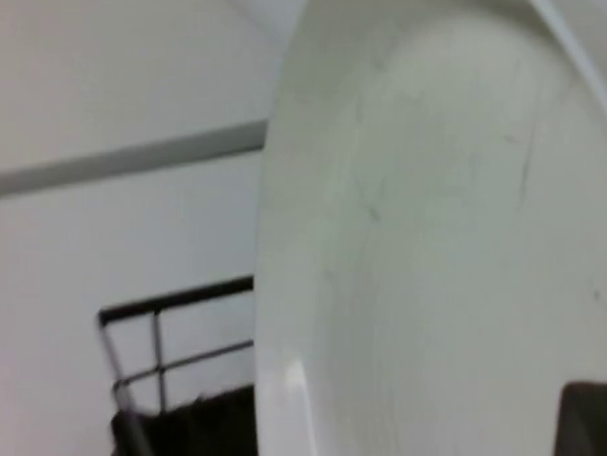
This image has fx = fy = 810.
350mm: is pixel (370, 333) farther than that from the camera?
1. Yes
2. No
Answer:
2.
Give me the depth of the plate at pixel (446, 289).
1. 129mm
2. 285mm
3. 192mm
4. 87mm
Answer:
3.
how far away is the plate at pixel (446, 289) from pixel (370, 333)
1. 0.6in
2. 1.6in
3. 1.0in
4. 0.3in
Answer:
2.
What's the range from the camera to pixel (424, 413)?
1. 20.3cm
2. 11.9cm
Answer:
1.
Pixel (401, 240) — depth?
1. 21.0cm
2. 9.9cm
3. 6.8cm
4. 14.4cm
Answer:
1.
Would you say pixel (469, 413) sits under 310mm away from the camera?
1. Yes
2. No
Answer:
1.
